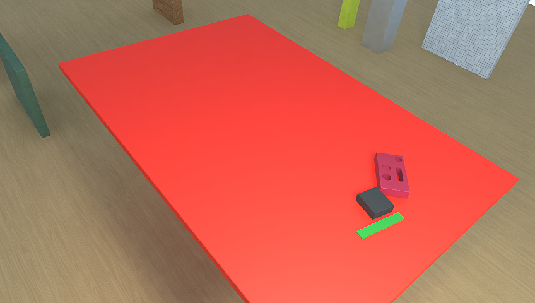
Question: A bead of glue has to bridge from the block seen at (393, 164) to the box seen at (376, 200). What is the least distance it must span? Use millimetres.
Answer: Around 6 mm

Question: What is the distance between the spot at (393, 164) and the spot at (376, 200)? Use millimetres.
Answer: Around 168 mm

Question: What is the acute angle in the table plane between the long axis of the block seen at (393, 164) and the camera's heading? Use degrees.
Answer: Around 3 degrees

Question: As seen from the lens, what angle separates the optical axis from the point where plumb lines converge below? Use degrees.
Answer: Around 48 degrees

